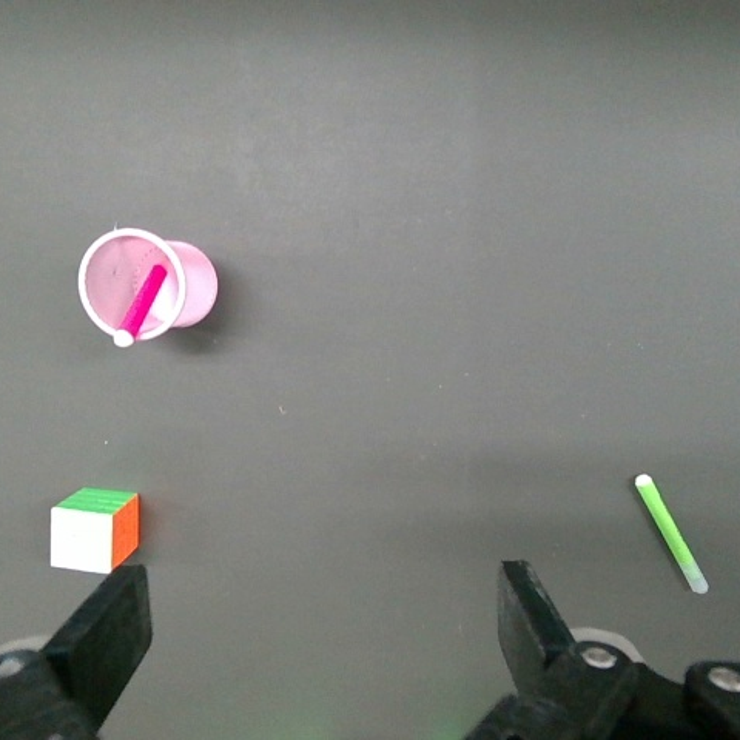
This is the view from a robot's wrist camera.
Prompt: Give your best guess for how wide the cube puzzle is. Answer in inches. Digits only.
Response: 3.2

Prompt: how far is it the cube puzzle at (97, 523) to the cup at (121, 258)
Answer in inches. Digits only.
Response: 9.7

